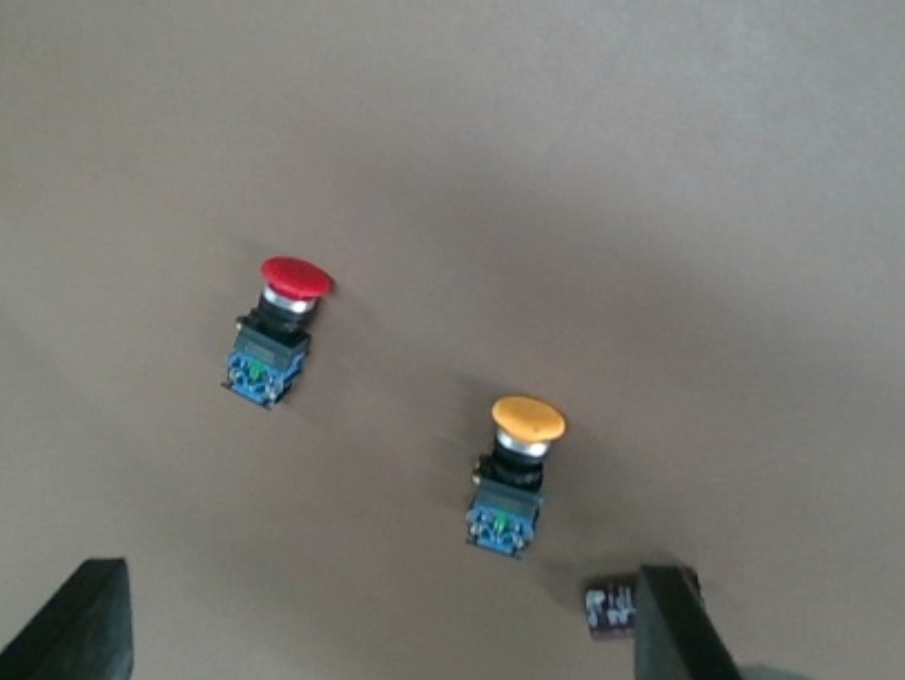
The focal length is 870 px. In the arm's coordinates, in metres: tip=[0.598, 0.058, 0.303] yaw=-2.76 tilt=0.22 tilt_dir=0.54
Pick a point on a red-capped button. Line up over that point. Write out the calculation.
Red-capped button: pixel (297, 279)
Where the gripper would land: (546, 300)
Gap right in the image ≈ -0.132 m
Gap up in the image ≈ 0.012 m
Image right, in the arm's axes = (cos(yaw), sin(yaw)) = (cos(-2.76), sin(-2.76)) = (-0.928, -0.372)
Image up, in the arm's axes = (-sin(yaw), cos(yaw)) = (0.372, -0.928)
Move = gap right · image right + gap up · image up = -0.132 · (-0.928, -0.372) + 0.012 · (0.372, -0.928) = (0.127, 0.038) m
Goal = tip + move = (0.598, 0.058) + (0.127, 0.038) = (0.725, 0.096) m
Length of the move = √(0.127² + 0.038²) = 0.133 m
Lined up before the move (within 0.02 m)? 0.133 ≥ 0.02, so no
